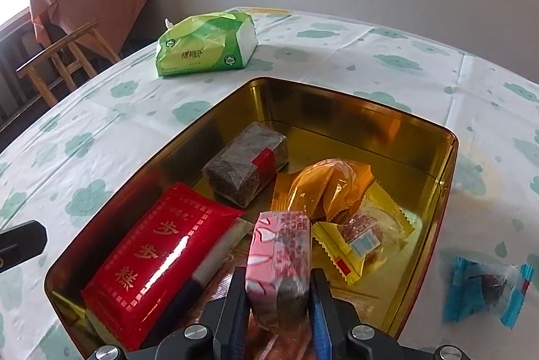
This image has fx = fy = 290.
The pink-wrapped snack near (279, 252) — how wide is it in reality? Approx. 0.022 metres.
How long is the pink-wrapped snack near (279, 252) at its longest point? Approx. 0.049 metres.
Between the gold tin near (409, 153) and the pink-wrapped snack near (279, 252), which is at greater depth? The gold tin.
